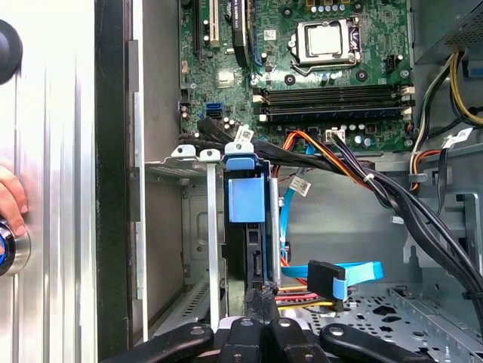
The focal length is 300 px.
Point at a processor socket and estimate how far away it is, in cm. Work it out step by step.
Position in the image: (327, 43)
Edges: (289, 49), (359, 42)
Apparent size = √((359 - 289)² + (49 - 42)²) = 70 px
Physical size ≈ 7.4 cm
Distance = focal length × physical size / apparent size = 300 × 7.4 / 70 = 31.7 cm
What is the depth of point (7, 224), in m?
0.34
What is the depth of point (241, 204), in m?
0.18
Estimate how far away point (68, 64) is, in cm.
36.1
